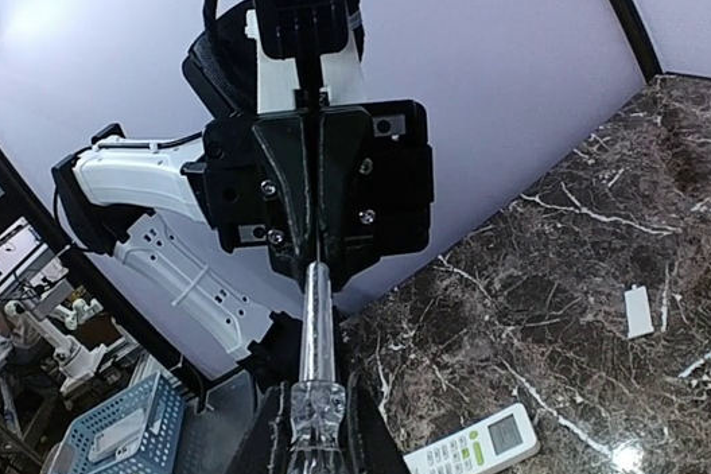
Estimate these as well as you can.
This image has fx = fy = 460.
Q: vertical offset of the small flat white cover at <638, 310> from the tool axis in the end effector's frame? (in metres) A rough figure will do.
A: Down: 0.19 m
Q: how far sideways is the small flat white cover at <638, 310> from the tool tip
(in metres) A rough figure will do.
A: Right: 0.32 m
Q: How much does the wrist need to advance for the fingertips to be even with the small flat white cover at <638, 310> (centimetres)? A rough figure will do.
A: Roughly 21 cm
